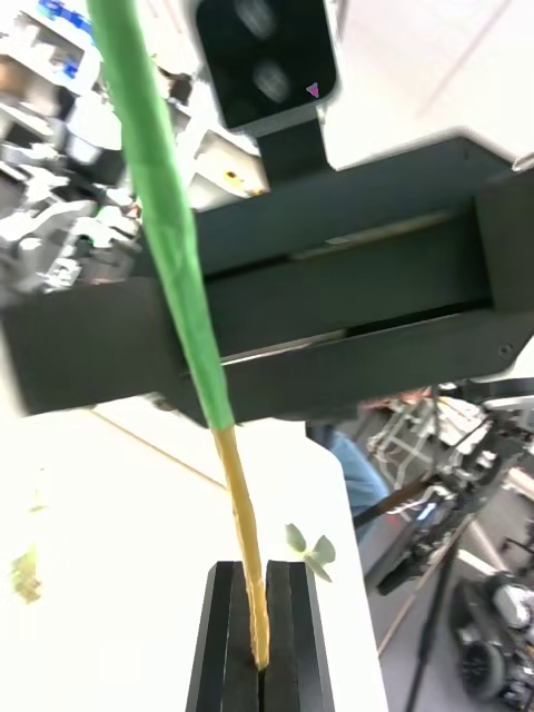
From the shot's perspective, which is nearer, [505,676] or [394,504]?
[394,504]

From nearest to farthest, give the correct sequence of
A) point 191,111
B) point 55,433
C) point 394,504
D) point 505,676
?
point 55,433, point 394,504, point 505,676, point 191,111

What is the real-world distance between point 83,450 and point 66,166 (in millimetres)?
1929

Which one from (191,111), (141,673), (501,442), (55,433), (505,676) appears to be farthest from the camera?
(191,111)

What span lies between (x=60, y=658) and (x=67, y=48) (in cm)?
627.2

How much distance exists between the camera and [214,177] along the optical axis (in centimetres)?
542.4

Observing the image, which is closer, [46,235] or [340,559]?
[340,559]

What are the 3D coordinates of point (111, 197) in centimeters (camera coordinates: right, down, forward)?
(-71.3, -74.4, 202.9)

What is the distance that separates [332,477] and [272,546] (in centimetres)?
36.5

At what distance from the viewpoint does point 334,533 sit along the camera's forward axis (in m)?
0.73

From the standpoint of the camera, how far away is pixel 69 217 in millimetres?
2002

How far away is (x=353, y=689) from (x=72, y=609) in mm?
307

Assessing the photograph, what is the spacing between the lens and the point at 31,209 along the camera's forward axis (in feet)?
6.45

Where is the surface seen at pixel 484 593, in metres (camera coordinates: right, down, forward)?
(1.146, 1.238, 2.249)

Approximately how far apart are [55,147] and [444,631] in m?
2.98

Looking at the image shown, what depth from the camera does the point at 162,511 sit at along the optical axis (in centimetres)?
54.7

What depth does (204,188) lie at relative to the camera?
215.37 inches

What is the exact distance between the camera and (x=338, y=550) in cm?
69.4

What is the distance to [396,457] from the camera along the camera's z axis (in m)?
4.11

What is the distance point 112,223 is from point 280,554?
185.6 centimetres

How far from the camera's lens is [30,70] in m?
4.93

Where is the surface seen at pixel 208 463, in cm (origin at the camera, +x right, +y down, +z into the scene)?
(-8.5, 16.3, 66.3)

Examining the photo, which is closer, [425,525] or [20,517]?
[20,517]
